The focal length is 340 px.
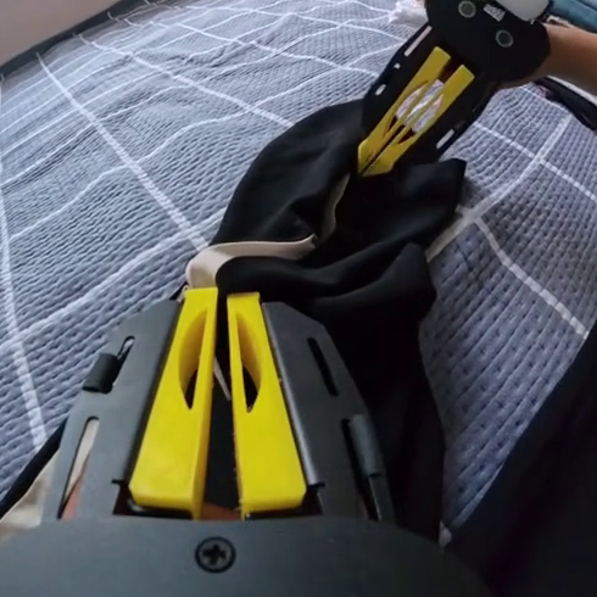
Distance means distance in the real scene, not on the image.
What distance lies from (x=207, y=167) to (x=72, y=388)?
0.277m

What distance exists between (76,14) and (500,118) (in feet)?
5.568

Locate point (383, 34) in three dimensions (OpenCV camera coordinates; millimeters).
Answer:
(207, -541, 594)

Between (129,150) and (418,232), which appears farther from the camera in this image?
(129,150)

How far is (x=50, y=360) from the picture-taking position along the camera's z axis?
0.237 m

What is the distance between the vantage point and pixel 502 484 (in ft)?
0.586

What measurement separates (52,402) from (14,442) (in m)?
0.048

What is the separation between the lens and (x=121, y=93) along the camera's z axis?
0.531 metres

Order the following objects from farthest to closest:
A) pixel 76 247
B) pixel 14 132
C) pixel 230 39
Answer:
pixel 230 39 → pixel 14 132 → pixel 76 247

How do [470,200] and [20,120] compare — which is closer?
[470,200]

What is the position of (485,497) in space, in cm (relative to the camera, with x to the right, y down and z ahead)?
(11.9, 11.8, 17.7)

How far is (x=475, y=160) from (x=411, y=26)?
50.6 centimetres

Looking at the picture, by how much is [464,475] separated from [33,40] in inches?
74.37

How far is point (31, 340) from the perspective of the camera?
244 millimetres

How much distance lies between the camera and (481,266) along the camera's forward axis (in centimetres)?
27.5

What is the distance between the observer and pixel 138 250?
29.9 centimetres

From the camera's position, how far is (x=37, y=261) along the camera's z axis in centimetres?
30.0

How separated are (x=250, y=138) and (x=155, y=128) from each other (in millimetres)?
160

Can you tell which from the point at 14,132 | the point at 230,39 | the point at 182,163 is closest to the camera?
the point at 182,163

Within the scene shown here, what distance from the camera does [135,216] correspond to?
325mm

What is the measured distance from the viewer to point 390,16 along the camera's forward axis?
64.1cm

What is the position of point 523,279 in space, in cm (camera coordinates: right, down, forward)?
(20.1, -1.5, 27.6)
